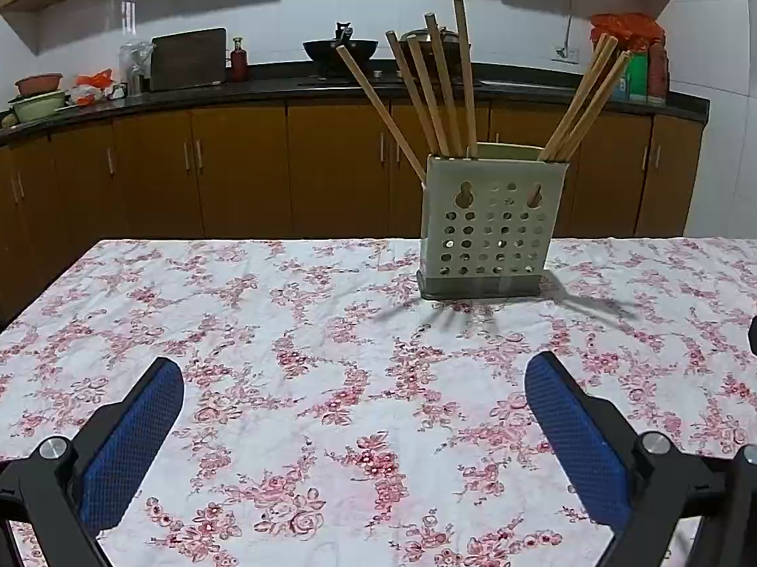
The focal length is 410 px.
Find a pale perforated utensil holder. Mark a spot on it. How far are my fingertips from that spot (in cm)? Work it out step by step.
Where the fingertips would meet: pixel (354, 347), depth ≈ 13.1 cm
Pale perforated utensil holder: pixel (488, 208), depth ≈ 36.2 cm
Ahead = object depth - fingertip depth = 36.2 - 13.1 = 23.1 cm
Right of the fingertips ≈ 12.1 cm
Down from the fingertips ≈ -6.3 cm
Total distance = sqrt(ahead^2 + right^2 + down^2) = sqrt(23.1^2 + 12.1^2 + (-6.3)^2) = 26.8 cm
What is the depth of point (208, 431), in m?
0.25
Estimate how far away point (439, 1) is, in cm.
176.6
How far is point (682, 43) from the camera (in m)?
1.44
